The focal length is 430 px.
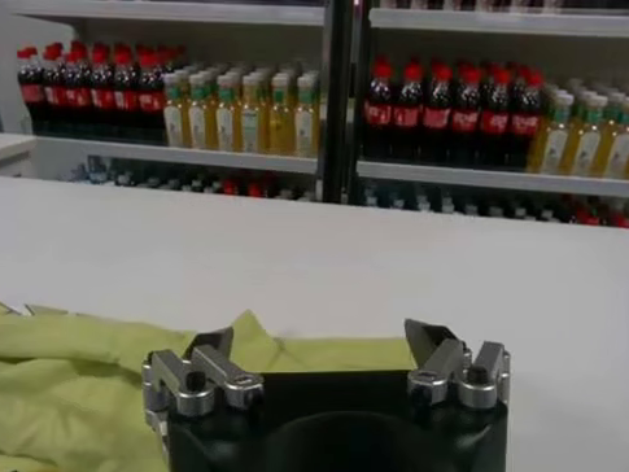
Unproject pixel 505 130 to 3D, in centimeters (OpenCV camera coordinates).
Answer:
(46.9, -26.0, 106.0)

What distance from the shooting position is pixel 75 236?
534 mm

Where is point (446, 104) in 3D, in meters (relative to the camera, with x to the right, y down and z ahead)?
(0.324, -0.322, 1.056)

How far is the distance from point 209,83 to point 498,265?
0.942 metres

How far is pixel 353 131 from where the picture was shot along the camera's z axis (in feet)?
3.372

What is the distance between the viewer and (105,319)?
0.384 m

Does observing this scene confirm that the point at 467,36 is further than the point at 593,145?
Yes

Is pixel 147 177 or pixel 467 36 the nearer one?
pixel 467 36

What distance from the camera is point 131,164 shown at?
4.631 feet

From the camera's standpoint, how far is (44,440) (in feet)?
0.892

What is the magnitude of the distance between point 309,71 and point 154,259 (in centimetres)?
86.8

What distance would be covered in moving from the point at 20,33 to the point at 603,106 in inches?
79.07

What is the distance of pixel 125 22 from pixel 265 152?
2.257 feet

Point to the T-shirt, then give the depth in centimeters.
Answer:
(11, 372), 31.2 centimeters

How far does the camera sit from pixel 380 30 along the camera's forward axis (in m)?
1.261

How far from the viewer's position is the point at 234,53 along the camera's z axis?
4.524 feet

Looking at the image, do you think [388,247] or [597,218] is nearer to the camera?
[388,247]

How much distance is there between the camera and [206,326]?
0.387 m
